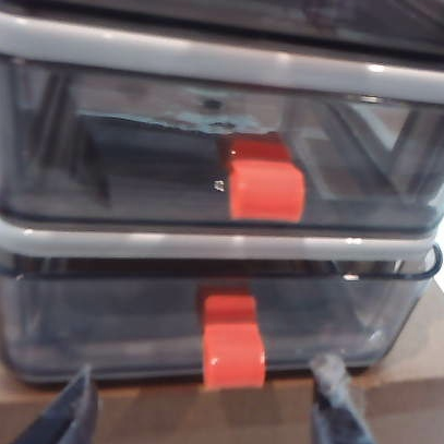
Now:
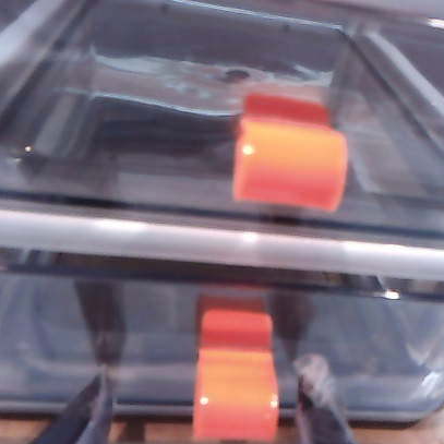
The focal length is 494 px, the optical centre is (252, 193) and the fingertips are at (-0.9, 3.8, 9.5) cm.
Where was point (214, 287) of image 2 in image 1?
[212, 279]
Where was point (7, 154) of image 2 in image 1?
[60, 191]
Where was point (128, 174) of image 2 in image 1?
[151, 201]
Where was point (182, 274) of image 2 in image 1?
[187, 271]
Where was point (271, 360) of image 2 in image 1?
[257, 330]
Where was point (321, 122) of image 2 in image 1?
[285, 159]
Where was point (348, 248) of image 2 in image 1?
[308, 242]
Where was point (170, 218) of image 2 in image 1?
[182, 231]
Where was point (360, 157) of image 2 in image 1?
[314, 171]
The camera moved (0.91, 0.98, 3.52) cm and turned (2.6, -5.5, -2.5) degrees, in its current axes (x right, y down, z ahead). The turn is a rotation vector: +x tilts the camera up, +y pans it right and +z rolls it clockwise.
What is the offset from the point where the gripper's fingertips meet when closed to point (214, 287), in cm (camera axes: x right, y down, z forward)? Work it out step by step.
Match in image 1: (212, 279)
Lens distortion: small
Corrected for the turn = (212, 279) rotated by (-2.6, 5.5, 2.5) degrees = (255, 301)
Parallax in x = 255 - 214 = 41 px
Pixels from centre = 255 - 252 = 3 px
Depth = (focal length * move right - pixels from centre * move ahead) / parallax = (494 * 0.91 - 3 * 3.52) / 41 = (449.54 - 10.56) / 41 = 438.98 / 41 = 10.7 cm
Right of the camera = (x - centre x) * depth / focal length = (214 - 252) * 10.7 / 494 = -0.8 cm
Down from the camera = (y - centre y) * depth / focal length = (287 - 193) * 10.7 / 494 = 2.0 cm
Offset = (right, down, depth) - fingertips = (-0.8, 2.0, 10.7) - (-0.9, 3.8, 9.5) = (0.1, -1.8, 1.2) cm
Would the fingertips close on that exact spot? no
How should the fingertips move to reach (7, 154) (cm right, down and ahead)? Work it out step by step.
Match in image 1: (60, 191)
Lens distortion: small
Corrected for the turn = (60, 191) rotated by (-2.6, 5.5, 2.5) degrees = (112, 206)
Parallax in x = 112 - 7 = 105 px
Pixels from centre = 112 - 252 = -140 px
Depth = (focal length * move right - pixels from centre * move ahead) / parallax = (494 * 0.91 - (-140) * 3.52) / 105 = (449.54 - (-492.8)) / 105 = 942.34 / 105 = 9.0 cm
Right of the camera = (x - centre x) * depth / focal length = (7 - 252) * 9.0 / 494 = -4.5 cm
Down from the camera = (y - centre y) * depth / focal length = (154 - 193) * 9.0 / 494 = -0.7 cm
Offset = (right, down, depth) - fingertips = (-4.5, -0.7, 9.0) - (-0.9, 3.8, 9.5) = (-3.6, -4.5, -0.5) cm
Would the fingertips close on that exact spot? no
